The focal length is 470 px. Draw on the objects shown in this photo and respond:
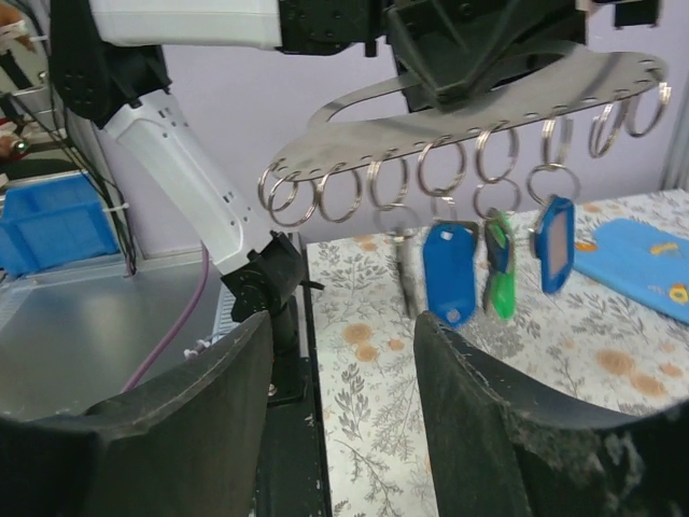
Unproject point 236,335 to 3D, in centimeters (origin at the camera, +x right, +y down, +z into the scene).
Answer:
(-2.8, 2.0, 11.8)

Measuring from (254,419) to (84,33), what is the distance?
0.41 meters

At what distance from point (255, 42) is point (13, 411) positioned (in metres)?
0.52

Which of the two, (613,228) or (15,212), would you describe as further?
(15,212)

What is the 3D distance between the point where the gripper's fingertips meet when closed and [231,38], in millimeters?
310

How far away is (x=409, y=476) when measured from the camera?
433 millimetres

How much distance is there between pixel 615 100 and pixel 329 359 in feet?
1.54

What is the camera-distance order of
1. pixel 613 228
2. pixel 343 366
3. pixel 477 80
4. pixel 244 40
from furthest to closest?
pixel 613 228
pixel 343 366
pixel 244 40
pixel 477 80

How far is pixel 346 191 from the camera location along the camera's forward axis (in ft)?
2.68

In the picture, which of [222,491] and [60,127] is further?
[60,127]

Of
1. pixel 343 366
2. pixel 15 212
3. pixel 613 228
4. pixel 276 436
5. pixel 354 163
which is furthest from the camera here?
pixel 15 212

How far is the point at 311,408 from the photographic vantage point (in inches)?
20.20

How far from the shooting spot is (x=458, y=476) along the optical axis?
0.09m

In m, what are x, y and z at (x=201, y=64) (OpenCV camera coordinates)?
(-0.215, -0.293, 0.702)

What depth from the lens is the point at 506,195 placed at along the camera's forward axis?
856mm

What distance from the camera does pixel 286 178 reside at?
0.594 feet

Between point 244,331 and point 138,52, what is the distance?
0.41 metres

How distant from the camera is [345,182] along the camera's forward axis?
2.654ft

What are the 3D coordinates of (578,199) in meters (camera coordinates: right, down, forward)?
(0.443, -0.111, 0.878)

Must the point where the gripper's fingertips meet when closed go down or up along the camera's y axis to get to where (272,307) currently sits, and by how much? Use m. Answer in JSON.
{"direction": "down", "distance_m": 0.035}

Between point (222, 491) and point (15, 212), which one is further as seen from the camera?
point (15, 212)

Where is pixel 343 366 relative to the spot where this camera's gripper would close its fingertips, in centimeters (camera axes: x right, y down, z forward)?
(0.0, 11.1, 41.5)

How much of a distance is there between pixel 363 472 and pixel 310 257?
40.9cm

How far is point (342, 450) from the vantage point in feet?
1.52

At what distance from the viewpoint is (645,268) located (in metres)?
0.65

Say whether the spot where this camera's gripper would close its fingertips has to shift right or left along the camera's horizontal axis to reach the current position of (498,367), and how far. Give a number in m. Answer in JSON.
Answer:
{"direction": "right", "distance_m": 0.033}

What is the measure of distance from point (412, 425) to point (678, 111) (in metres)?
0.75
